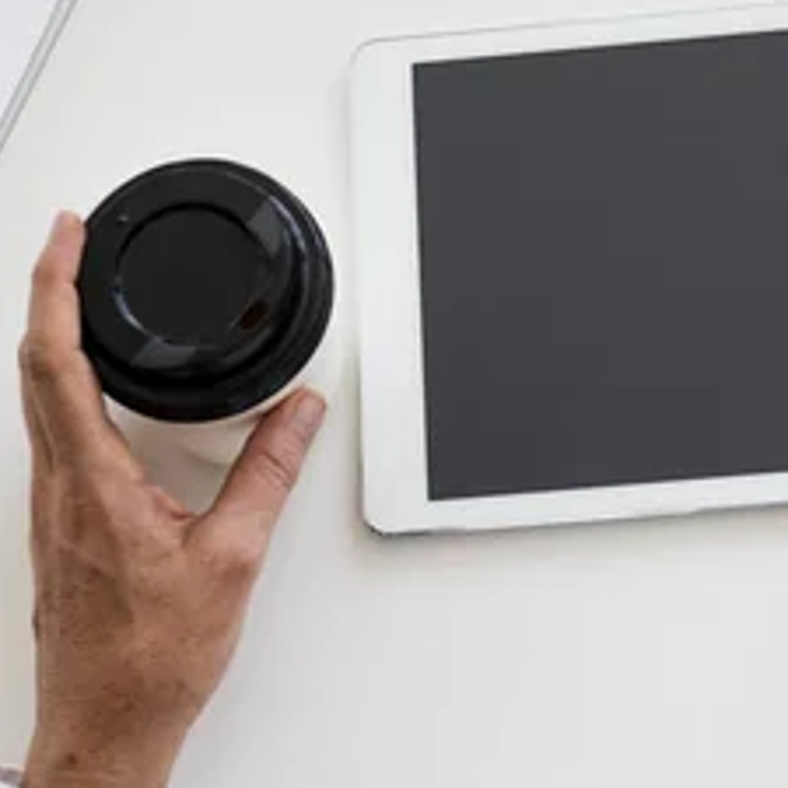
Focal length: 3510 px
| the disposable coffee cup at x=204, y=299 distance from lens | 1.10 m |
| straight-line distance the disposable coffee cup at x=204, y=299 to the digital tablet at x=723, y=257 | 0.18 m |
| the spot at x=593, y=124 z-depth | 1.18 m |
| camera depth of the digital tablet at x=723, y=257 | 1.16 m |
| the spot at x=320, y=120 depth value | 1.20 m |
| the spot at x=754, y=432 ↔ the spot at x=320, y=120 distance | 0.19 m |
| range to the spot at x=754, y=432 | 1.15 m |
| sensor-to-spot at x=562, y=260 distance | 1.17 m |
